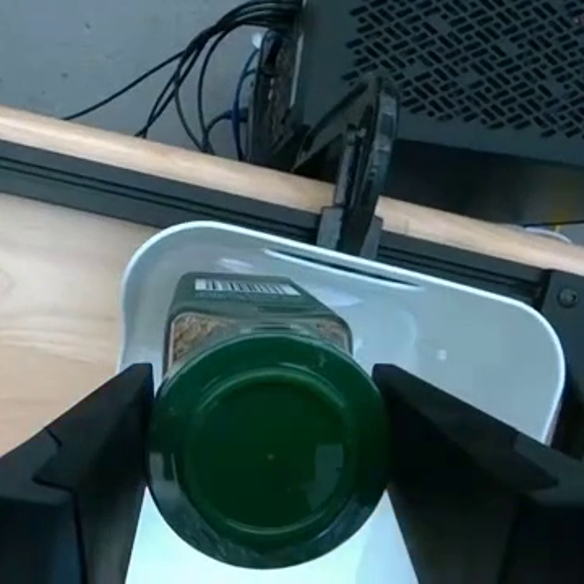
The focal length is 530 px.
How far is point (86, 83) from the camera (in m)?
1.017
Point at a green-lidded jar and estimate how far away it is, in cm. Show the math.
Position in the image: (268, 414)
Edge pixels: (151, 415), (384, 429)
Span in the image = sqrt((384 - 151)^2 + (429 - 415)^2) = 233 px
Actual span ≈ 4.0 cm
Distance from the camera = focal length * actual span / span in the image = 530 * 4.0 / 233 = 9.1 cm
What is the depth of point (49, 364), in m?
0.232
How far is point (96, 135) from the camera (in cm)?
22.0
